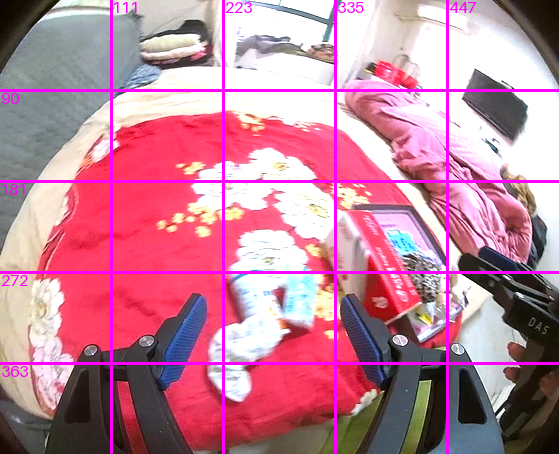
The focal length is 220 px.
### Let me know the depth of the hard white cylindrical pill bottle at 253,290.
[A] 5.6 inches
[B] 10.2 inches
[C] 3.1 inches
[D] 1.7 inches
B

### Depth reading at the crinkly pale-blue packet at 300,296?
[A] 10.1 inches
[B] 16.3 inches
A

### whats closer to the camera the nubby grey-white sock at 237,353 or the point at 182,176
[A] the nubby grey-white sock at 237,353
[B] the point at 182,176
A

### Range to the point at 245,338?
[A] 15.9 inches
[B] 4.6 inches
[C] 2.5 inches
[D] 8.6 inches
D

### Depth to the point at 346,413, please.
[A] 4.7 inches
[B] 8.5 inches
B

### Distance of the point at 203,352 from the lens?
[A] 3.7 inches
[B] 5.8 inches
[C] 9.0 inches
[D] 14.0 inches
C

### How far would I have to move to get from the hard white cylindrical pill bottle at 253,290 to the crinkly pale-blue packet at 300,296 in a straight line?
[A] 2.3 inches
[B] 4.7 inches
A

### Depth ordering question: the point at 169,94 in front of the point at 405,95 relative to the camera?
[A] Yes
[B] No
A

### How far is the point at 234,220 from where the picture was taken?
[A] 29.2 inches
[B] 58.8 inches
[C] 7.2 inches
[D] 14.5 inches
D

